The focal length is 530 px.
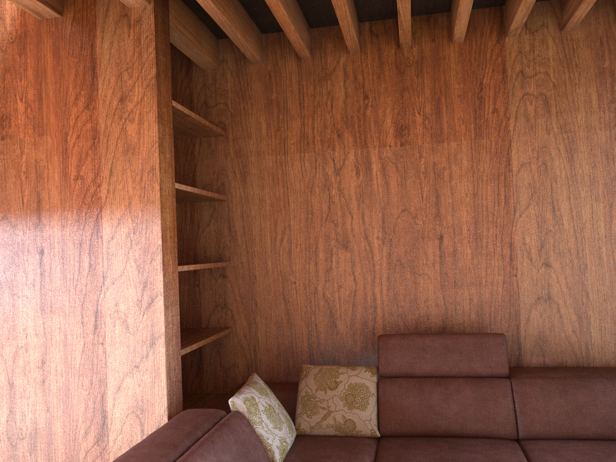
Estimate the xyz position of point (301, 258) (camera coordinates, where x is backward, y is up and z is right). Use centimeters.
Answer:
(-302, -14, -9)

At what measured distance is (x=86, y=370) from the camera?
2317mm

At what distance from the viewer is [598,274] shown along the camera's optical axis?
2732 millimetres

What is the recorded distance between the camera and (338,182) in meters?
2.98

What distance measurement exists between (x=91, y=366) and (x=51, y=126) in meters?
1.07

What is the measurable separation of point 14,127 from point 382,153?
5.94ft

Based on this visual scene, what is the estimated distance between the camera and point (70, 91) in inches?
92.9

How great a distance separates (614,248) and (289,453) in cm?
191

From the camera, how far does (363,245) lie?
2.95 metres

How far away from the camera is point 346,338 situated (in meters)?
2.96

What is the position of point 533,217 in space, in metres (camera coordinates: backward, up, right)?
(-2.80, 0.09, 1.14)

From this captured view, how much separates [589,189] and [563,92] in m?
0.52

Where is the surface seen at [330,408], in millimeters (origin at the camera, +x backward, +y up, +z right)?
(-2567, -838, 67)

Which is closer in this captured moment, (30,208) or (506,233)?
(30,208)

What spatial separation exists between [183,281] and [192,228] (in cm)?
32

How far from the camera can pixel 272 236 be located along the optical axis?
3047mm

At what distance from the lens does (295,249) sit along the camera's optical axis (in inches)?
119

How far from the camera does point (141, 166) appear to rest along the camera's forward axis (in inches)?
90.2

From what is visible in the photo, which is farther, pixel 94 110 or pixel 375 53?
pixel 375 53

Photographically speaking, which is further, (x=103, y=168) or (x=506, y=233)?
(x=506, y=233)

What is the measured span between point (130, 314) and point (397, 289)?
1394 mm
